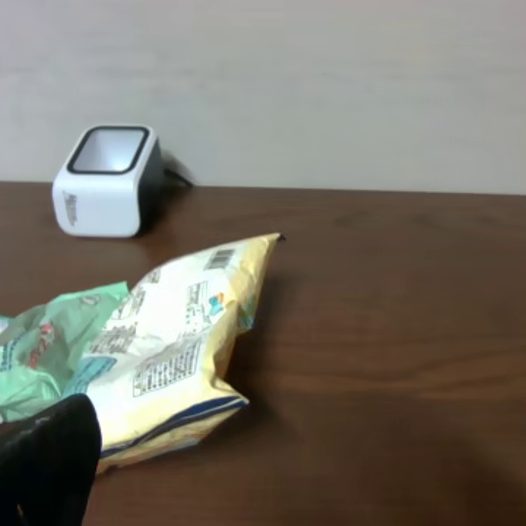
Q1. If we cropped this photo down to only its left half, would the green pouch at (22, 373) still be in it?
A1. yes

Q2. Starting from the centre of the picture, which direction leads away from the green pouch, right or left?
A2. right

